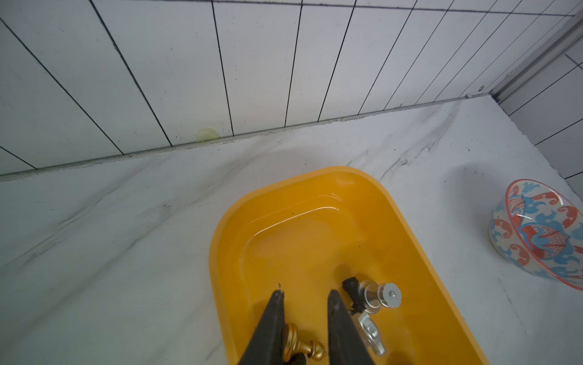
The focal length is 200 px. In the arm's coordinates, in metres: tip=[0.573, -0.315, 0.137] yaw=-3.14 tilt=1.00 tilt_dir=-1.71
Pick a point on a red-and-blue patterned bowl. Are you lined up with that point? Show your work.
Red-and-blue patterned bowl: at (535, 231)
Going straight down, the gripper lands at: (276, 303)
Offset right in the picture ≈ 0.341 m
Offset up in the picture ≈ 0.077 m
Picture right, in the arm's axes = (cos(yaw), sin(yaw)) = (cos(-3.14), sin(-3.14)) = (-1.000, -0.002)
Picture up, in the arm's axes = (-sin(yaw), cos(yaw)) = (0.002, -1.000)
Move = offset right · picture right + offset up · picture up = 0.341 · (-1.000, -0.002) + 0.077 · (0.002, -1.000) = (-0.341, -0.078) m
New position = tip + move = (0.573, -0.315) + (-0.341, -0.078) = (0.232, -0.393) m
Distance to move = √((-0.341)² + (-0.078)²) = 0.350 m
Lined up (within 0.02 m)? 0.350 ≥ 0.02, so no
